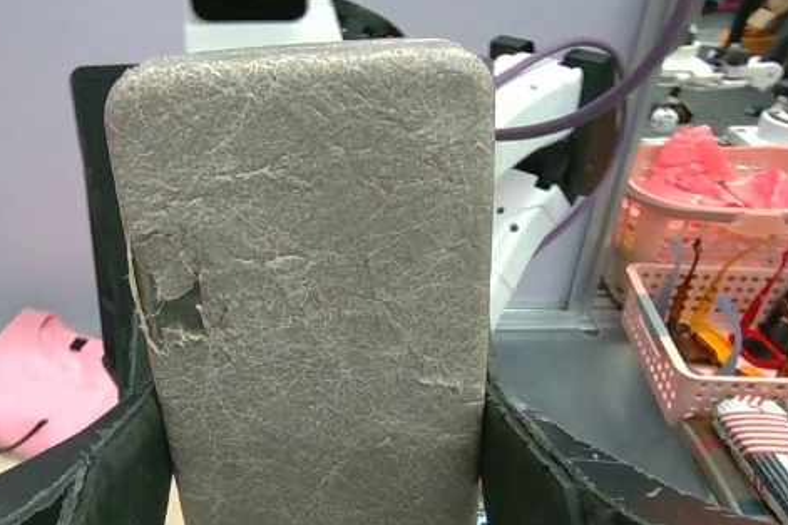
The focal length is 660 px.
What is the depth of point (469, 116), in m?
0.106
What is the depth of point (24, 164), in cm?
76.6
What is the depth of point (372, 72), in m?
0.103
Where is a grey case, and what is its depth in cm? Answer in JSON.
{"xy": [307, 188], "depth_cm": 11.0}
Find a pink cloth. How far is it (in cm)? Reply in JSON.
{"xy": [42, 372], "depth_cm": 75.0}
